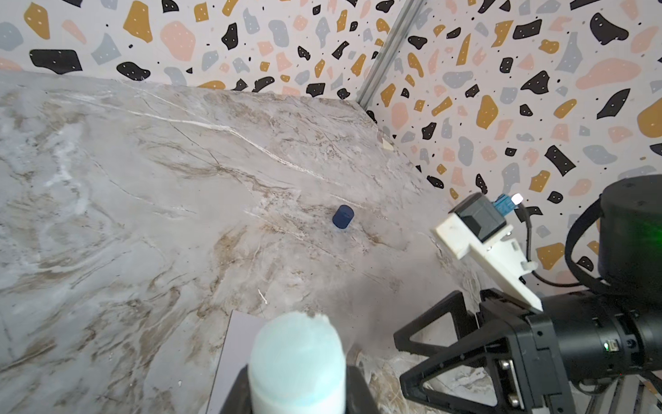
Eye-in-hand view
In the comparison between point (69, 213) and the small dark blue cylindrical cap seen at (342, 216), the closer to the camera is point (69, 213).
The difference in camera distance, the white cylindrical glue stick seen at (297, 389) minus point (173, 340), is -19 cm.
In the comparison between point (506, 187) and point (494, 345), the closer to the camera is point (494, 345).
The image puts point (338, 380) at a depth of 7 cm.
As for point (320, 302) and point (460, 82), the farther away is point (460, 82).
